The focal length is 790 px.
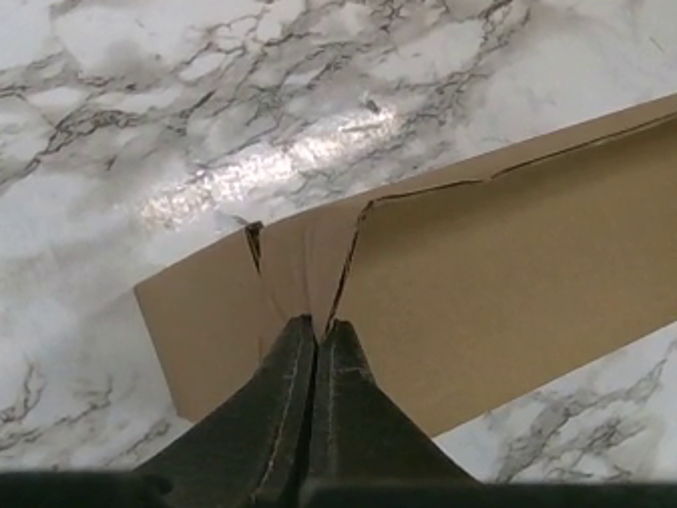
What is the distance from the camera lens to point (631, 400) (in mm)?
440

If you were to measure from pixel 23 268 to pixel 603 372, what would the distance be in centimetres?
30.4

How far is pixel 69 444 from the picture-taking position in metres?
0.328

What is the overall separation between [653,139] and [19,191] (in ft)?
0.820

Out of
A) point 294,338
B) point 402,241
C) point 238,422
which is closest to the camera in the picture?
point 238,422

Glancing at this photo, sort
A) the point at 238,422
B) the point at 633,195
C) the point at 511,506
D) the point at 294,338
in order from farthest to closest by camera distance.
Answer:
the point at 633,195, the point at 294,338, the point at 238,422, the point at 511,506

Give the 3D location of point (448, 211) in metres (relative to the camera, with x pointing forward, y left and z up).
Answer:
(0.190, -0.027, 0.010)

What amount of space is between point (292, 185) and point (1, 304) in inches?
5.46

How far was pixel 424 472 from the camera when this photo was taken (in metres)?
0.079

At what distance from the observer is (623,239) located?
211 mm

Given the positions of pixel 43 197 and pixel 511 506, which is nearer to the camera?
pixel 511 506

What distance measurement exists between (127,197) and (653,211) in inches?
8.82

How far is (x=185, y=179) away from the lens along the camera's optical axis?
14.12 inches

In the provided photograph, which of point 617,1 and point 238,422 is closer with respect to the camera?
point 238,422

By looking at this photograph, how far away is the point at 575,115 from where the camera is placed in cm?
44.7

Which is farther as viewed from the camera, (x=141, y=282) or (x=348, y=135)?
(x=348, y=135)

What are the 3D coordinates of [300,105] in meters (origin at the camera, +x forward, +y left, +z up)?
(0.384, 0.018, 0.073)

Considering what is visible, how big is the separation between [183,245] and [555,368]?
0.657 feet

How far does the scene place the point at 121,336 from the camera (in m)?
0.341

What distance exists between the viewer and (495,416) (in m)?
0.405

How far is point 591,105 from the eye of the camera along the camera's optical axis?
1.484 feet

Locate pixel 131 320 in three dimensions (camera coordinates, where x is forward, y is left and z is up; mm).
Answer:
(343, 89, -29)

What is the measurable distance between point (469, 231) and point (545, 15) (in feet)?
0.984
